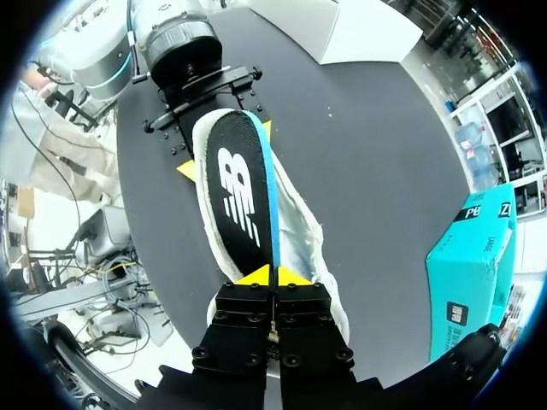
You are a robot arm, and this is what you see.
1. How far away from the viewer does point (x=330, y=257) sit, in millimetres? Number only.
219
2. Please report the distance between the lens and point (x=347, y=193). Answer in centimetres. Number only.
23.3
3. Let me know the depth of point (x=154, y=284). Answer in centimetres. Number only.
19.7
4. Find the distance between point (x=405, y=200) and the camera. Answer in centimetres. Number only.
24.0
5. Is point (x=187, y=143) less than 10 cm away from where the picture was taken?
no
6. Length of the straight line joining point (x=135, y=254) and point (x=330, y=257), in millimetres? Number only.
1005
